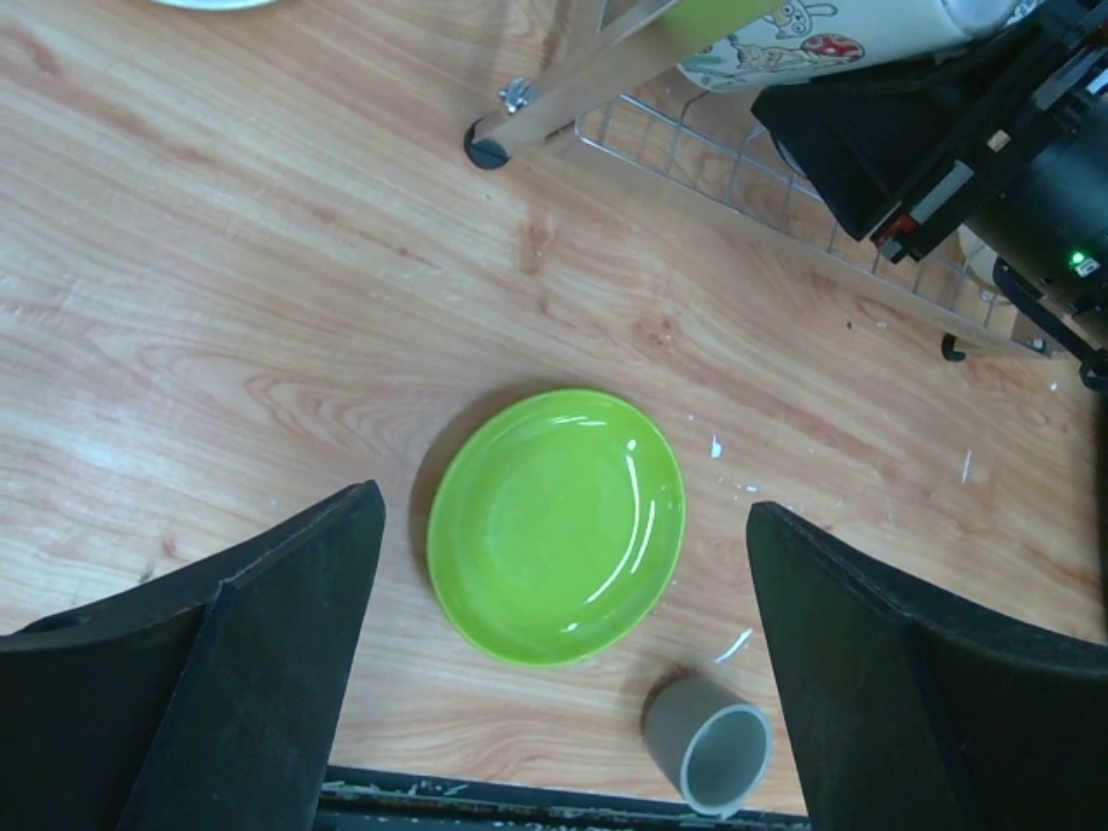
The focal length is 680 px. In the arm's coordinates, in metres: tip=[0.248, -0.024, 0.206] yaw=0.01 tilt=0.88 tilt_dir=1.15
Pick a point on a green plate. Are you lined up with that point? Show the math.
Green plate: at (556, 532)
Going straight down, the gripper lands at: (384, 420)
Gap right in the image ≈ 0.091 m
Gap up in the image ≈ -0.062 m
Image right, in the arm's axes = (cos(yaw), sin(yaw)) = (cos(0.01), sin(0.01)) = (1.000, 0.010)
Image up, in the arm's axes = (-sin(yaw), cos(yaw)) = (-0.010, 1.000)
Move = gap right × image right + gap up × image up = 0.091 × (1.000, 0.010) + (-0.062) × (-0.010, 1.000) = (0.092, -0.061) m
Goal = tip + move = (0.248, -0.024) + (0.092, -0.061) = (0.340, -0.085) m
Length of the move = √(0.092² + (-0.061)²) = 0.110 m
Lined up (within 0.02 m)? 0.110 ≥ 0.02, so no
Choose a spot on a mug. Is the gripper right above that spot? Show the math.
Mug: at (805, 38)
Going straight down, the gripper lands at: (384, 420)
Gap right in the image ≈ 0.129 m
Gap up in the image ≈ 0.153 m
Image right, in the arm's axes = (cos(yaw), sin(yaw)) = (cos(0.01), sin(0.01)) = (1.000, 0.010)
Image up, in the arm's axes = (-sin(yaw), cos(yaw)) = (-0.010, 1.000)
Move = gap right × image right + gap up × image up = 0.129 × (1.000, 0.010) + 0.153 × (-0.010, 1.000) = (0.127, 0.154) m
Goal = tip + move = (0.248, -0.024) + (0.127, 0.154) = (0.375, 0.130) m
Length of the move = √(0.127² + 0.154²) = 0.200 m
Lined up (within 0.02 m)? 0.200 ≥ 0.02, so no
